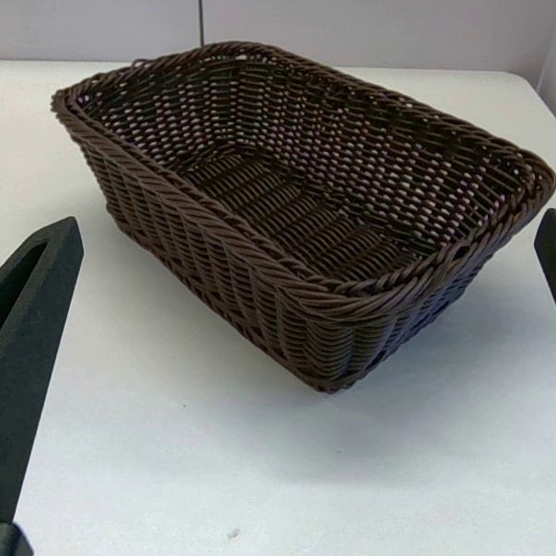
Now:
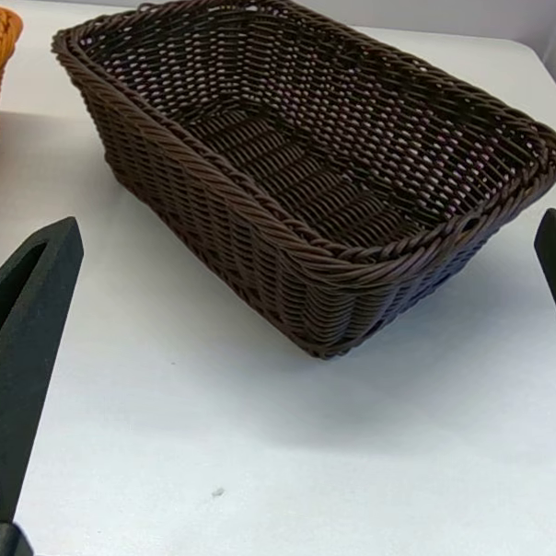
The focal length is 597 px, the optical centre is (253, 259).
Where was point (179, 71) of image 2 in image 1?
[175, 121]
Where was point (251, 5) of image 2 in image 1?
[241, 54]
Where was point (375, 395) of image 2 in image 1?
[383, 427]
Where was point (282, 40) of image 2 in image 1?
[272, 86]
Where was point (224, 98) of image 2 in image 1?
[219, 144]
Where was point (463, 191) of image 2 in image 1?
[456, 219]
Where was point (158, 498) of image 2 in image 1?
[172, 542]
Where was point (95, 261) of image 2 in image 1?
[101, 310]
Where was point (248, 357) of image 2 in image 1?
[255, 396]
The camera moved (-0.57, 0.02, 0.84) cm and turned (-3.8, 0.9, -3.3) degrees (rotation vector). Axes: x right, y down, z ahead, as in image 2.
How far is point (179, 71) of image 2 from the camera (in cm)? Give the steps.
Match in image 1: (175, 121)
Lens distortion: small
Corrected for the turn = (175, 121) rotated by (3.8, -0.9, 3.3) degrees = (173, 74)
Disparity in x = 173 - 179 = -6 px, too small to triangulate
Depth: about 51.9 cm
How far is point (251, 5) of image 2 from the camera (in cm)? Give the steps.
Match in image 1: (241, 54)
Lens distortion: small
Corrected for the turn = (241, 54) rotated by (3.8, -0.9, 3.3) degrees = (244, 8)
Disparity in x = 244 - 251 = -7 px, too small to triangulate
Depth: about 53.4 cm
